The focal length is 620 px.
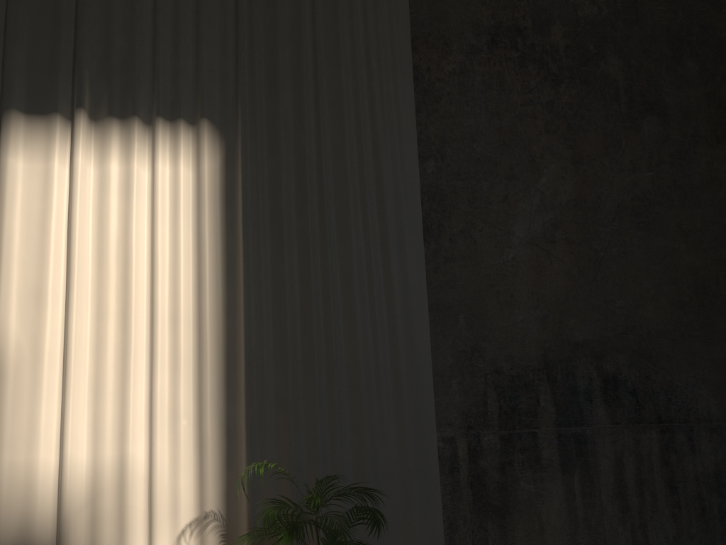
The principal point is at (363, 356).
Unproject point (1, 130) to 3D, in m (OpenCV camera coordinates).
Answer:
(-3.01, -1.89, 5.19)

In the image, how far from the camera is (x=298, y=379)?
523cm

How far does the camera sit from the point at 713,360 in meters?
6.03

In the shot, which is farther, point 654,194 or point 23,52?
point 654,194

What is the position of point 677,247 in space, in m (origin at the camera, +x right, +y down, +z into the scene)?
(3.12, -1.09, 6.18)

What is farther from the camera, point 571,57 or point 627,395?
point 571,57

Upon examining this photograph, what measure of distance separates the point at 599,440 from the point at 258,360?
3168mm

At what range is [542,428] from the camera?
5.65 meters

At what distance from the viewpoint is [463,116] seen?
6083 mm

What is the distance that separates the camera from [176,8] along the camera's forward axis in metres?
5.65

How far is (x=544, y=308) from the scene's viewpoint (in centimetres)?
586

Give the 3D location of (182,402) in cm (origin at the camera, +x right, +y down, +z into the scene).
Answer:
(-146, 37, 505)

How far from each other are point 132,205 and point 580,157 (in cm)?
427

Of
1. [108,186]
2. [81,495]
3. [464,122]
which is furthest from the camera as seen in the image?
[464,122]

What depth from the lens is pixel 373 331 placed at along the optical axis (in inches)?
213

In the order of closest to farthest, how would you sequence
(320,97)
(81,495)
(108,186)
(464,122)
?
(81,495), (108,186), (320,97), (464,122)

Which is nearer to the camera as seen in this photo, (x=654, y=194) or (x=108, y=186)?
(x=108, y=186)

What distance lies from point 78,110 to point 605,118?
500 cm

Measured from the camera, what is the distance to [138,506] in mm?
4894

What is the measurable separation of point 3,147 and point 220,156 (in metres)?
1.76

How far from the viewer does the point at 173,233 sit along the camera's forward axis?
5292mm

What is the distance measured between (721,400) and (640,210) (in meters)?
2.00

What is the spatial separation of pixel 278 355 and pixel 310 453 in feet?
2.84
